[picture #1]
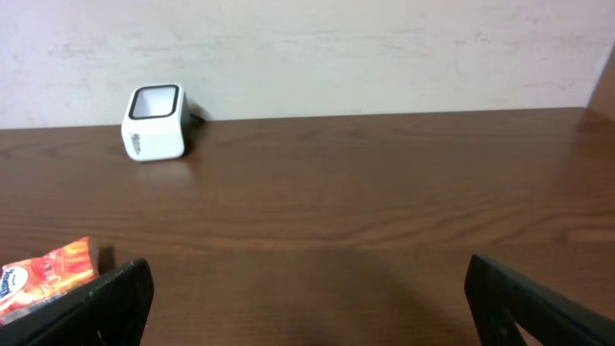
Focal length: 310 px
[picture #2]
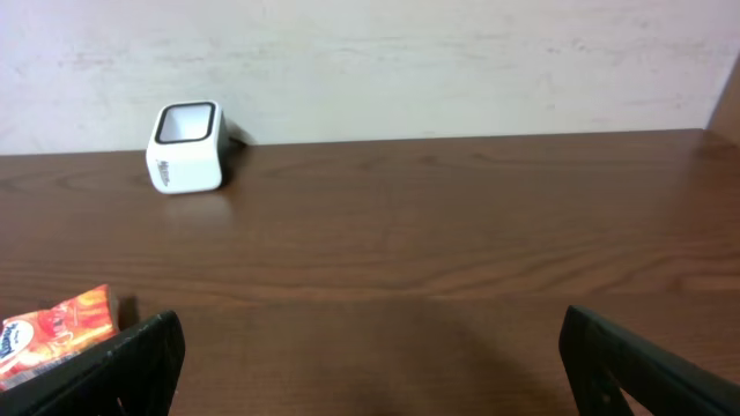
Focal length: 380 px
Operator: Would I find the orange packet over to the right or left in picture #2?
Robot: Left.
